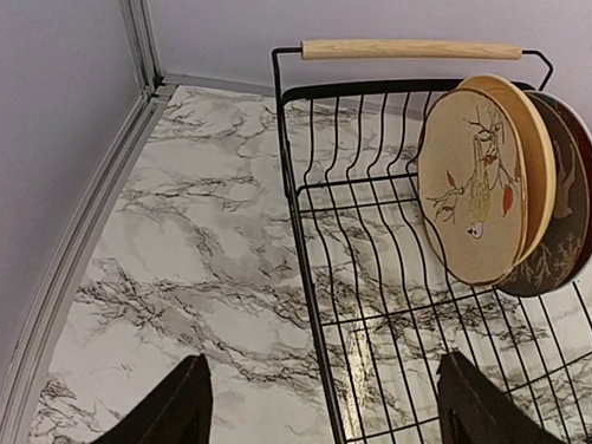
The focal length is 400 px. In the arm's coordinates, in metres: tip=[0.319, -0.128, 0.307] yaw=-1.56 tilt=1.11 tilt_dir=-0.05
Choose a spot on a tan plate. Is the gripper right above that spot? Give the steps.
Tan plate: pixel (472, 196)
Going straight down, the gripper lands at: (288, 426)
Gap right in the image: about 0.177 m
Gap up in the image: about 0.207 m
Image right, in the arm's axes = (cos(yaw), sin(yaw)) = (cos(-1.56), sin(-1.56)) = (0.011, -1.000)
Image up, in the arm's axes = (-sin(yaw), cos(yaw)) = (1.000, 0.011)
Move = gap right * image right + gap up * image up = 0.177 * (0.011, -1.000) + 0.207 * (1.000, 0.011) = (0.209, -0.175) m
New position = tip + move = (0.319, -0.128) + (0.209, -0.175) = (0.528, -0.303) m
Length of the move = sqrt(0.209^2 + (-0.175)^2) = 0.273 m
Lined up (within 0.02 m)? 0.273 >= 0.02, so no
